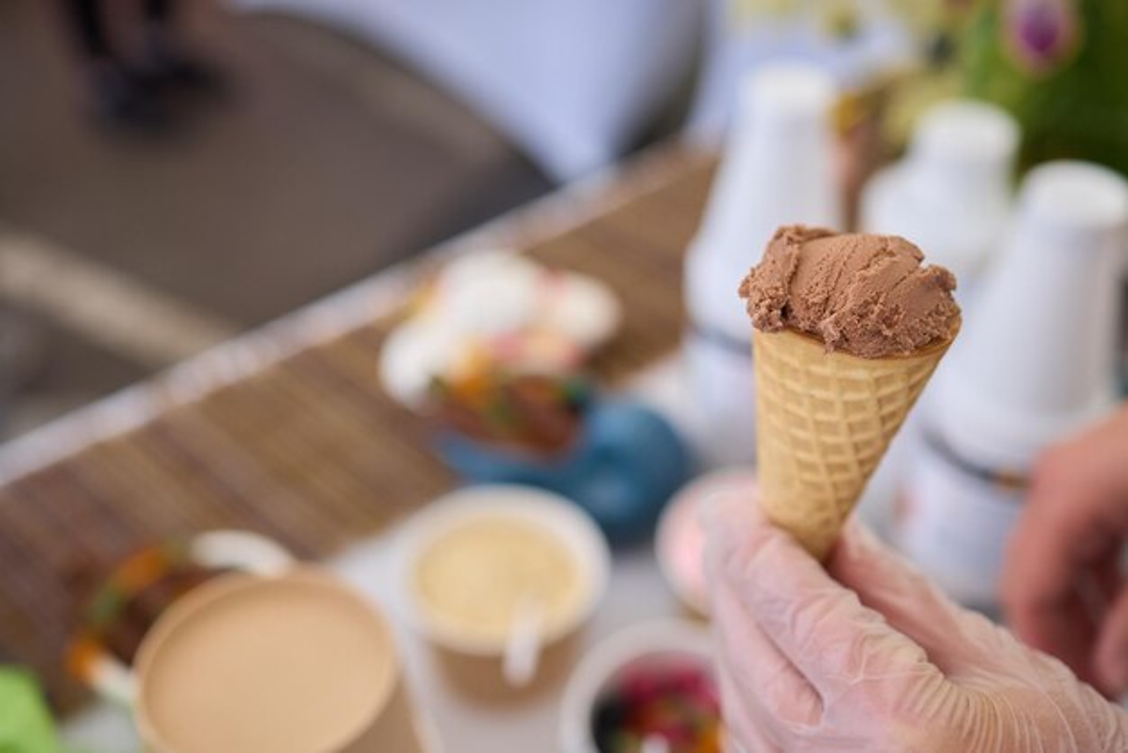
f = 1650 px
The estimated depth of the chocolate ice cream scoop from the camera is 41.9 cm.
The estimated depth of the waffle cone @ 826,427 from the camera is 44.3 cm.
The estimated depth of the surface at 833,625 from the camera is 44.9 cm.
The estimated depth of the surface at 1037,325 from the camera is 56.7 cm.
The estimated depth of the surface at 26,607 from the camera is 64.1 cm.
